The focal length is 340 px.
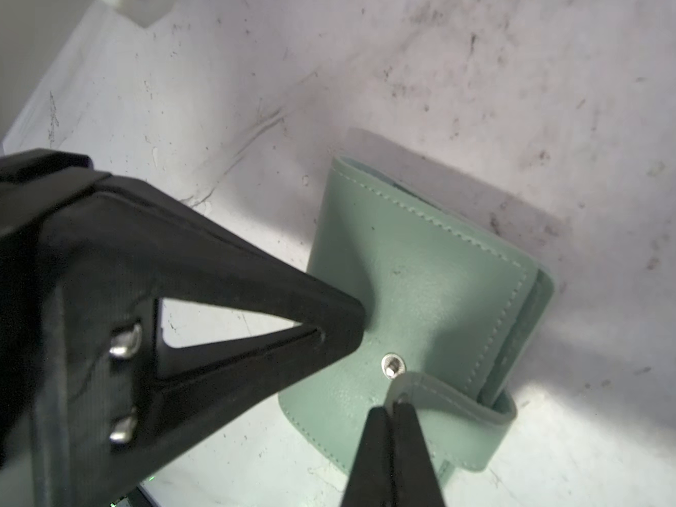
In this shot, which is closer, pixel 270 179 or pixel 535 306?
pixel 535 306

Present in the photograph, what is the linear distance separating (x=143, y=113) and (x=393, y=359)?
0.195m

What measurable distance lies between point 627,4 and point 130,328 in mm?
131

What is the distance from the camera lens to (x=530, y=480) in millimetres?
108

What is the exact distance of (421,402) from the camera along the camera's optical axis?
0.335 feet

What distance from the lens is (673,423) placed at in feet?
0.259

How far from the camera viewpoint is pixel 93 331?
0.258ft

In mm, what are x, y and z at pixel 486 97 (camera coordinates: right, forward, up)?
(42, 90, 41)

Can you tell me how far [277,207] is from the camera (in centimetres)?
15.7

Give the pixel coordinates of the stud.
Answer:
(391,362)

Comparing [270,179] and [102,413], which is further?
[270,179]

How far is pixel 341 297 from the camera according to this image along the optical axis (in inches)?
4.42

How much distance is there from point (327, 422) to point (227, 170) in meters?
0.116

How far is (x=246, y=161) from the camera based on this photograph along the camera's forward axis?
0.536 feet

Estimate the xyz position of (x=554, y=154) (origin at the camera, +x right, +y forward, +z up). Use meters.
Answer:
(0.057, 0.082, 0.024)

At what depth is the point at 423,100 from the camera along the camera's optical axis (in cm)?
10.2

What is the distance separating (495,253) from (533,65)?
4.8 cm

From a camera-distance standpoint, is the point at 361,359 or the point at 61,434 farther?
the point at 361,359
